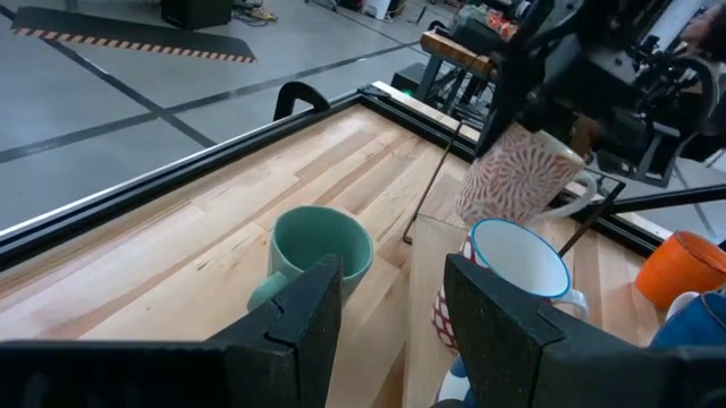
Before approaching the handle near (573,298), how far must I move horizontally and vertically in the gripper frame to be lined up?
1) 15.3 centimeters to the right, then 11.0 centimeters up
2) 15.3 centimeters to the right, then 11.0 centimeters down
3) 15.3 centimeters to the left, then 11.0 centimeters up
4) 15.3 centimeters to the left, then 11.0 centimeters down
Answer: 2)
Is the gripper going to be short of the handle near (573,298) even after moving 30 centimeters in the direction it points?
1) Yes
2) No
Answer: 2)
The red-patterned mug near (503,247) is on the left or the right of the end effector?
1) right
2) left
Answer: 1)
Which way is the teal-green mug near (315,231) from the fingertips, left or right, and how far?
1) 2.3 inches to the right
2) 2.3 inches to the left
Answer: 2)
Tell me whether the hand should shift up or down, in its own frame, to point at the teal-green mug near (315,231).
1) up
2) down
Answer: 2)
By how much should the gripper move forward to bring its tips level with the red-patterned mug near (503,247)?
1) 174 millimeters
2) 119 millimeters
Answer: 1)
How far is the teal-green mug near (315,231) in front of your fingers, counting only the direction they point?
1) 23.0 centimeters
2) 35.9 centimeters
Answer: 1)
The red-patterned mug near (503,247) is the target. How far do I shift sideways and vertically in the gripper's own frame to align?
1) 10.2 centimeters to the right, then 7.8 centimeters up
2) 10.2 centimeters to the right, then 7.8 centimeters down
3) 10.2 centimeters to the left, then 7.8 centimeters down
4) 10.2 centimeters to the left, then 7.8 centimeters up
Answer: 2)
